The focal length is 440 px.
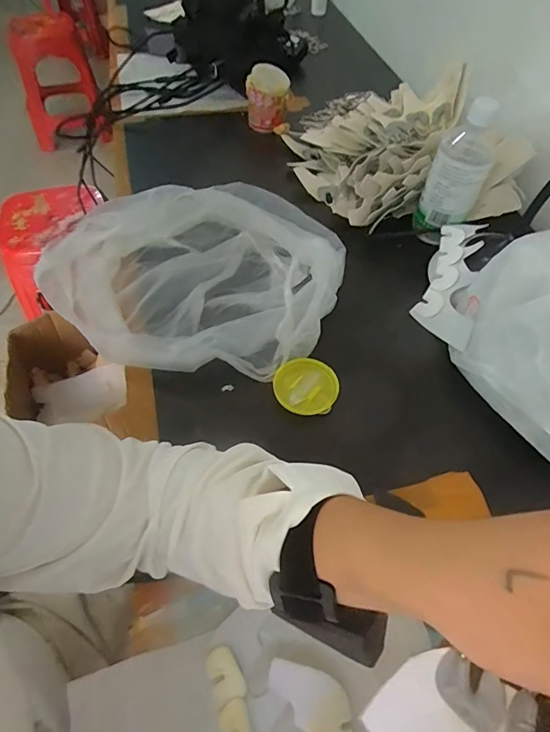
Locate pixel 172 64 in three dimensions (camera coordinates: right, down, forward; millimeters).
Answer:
(-206, -610, 892)

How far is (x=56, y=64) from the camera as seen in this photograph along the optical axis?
5.868 feet

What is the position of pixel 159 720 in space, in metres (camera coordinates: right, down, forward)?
(-0.080, 0.246, 0.307)

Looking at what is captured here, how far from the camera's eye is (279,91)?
0.735 m

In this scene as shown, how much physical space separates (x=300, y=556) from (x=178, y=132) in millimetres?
840

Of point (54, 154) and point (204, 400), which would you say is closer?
point (204, 400)

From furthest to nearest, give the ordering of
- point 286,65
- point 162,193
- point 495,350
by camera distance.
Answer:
point 286,65 → point 162,193 → point 495,350

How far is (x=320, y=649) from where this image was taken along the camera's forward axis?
330 mm

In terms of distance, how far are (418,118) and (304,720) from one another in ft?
2.370

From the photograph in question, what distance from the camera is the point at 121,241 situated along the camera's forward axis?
54.1 cm

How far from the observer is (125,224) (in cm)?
49.4

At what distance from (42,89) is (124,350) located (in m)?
2.179

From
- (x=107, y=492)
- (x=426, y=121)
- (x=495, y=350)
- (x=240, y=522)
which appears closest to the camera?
(x=240, y=522)

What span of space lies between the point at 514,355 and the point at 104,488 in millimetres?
376

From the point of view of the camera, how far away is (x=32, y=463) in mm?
247

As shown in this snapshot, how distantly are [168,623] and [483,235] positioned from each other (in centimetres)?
54.3

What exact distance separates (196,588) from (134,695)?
7.8 cm

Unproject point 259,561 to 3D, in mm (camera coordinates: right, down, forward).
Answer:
(-8, 104, 235)

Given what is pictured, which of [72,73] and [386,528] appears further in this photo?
[72,73]

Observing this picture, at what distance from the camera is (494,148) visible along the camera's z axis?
53.2 cm

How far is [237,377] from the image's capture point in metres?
0.476

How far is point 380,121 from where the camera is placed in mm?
654
